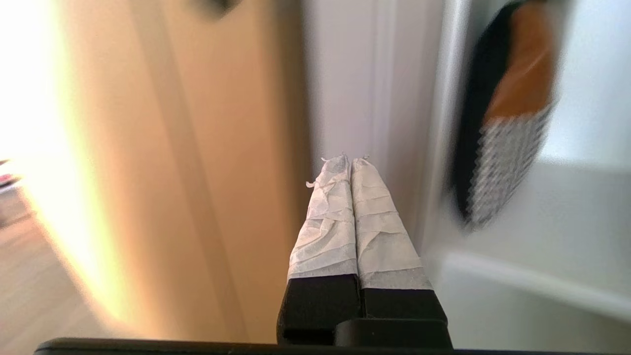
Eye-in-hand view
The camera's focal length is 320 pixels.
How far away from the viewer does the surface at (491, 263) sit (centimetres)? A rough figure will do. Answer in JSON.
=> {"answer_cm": 54}
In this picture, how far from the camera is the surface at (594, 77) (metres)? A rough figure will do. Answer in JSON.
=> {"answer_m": 0.68}
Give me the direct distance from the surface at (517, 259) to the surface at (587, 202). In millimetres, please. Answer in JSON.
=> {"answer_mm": 275}
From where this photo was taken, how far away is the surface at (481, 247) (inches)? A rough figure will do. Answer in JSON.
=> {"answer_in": 23}
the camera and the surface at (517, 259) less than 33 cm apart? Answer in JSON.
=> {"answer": false}
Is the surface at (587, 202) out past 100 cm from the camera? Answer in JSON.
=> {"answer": false}
